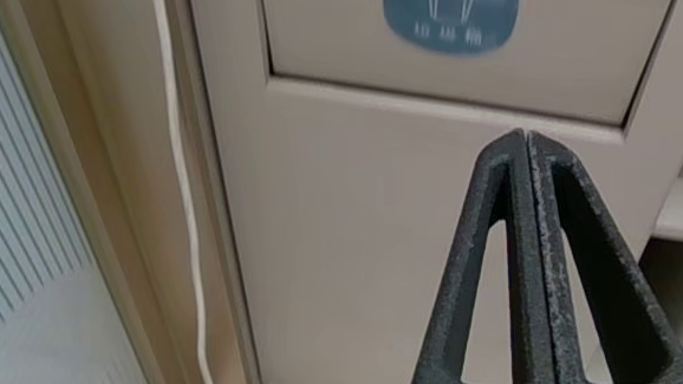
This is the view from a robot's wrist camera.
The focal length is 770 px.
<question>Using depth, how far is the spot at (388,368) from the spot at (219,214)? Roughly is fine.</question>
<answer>Approximately 349 mm</answer>
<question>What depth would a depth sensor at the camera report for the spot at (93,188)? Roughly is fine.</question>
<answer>Approximately 644 mm</answer>
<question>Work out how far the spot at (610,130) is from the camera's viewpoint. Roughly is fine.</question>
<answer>Approximately 619 mm</answer>
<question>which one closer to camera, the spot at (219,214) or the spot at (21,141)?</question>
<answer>The spot at (21,141)</answer>
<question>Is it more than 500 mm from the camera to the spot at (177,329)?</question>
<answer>Yes</answer>
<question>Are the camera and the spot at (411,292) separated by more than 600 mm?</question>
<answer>Yes</answer>
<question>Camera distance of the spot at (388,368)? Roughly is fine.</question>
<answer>Approximately 986 mm</answer>
